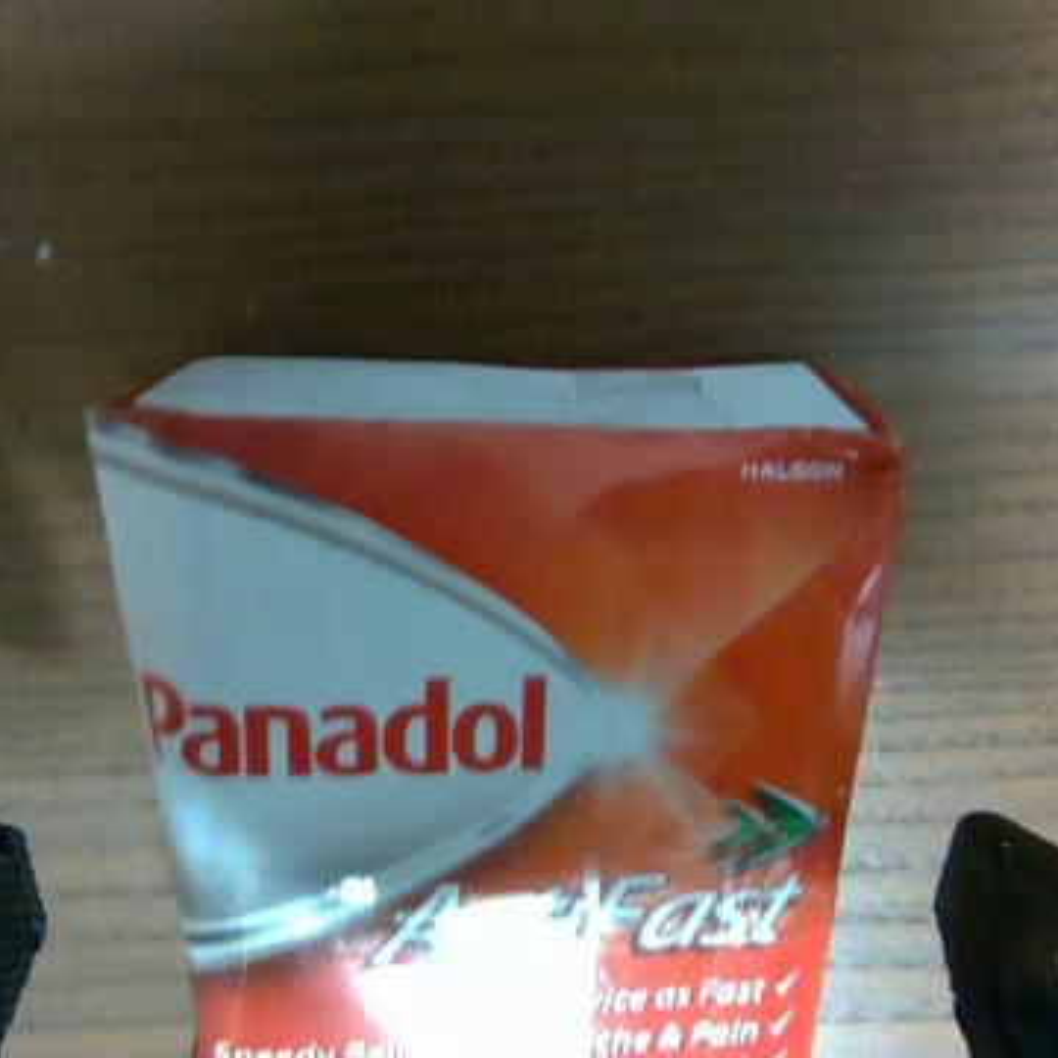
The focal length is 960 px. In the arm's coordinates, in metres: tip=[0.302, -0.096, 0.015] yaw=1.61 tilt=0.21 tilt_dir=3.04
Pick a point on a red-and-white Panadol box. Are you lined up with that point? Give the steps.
Red-and-white Panadol box: at (501, 583)
Where the gripper would land: (455, 866)
Offset right in the picture ≈ 0.003 m
Offset up in the picture ≈ 0.033 m
Picture right, in the arm's axes = (cos(yaw), sin(yaw)) = (cos(1.61), sin(1.61)) = (-0.039, 0.999)
Picture up, in the arm's axes = (-sin(yaw), cos(yaw)) = (-0.999, -0.039)
Move = offset right × picture right + offset up × picture up = 0.003 × (-0.039, 0.999) + 0.033 × (-0.999, -0.039) = (-0.033, 0.002) m
Target = tip + move = (0.302, -0.096) + (-0.033, 0.002) = (0.269, -0.094) m
Length of the move = √((-0.033)² + 0.002²) = 0.033 m
Lined up (within 0.02 m)? 0.033 ≥ 0.02, so no
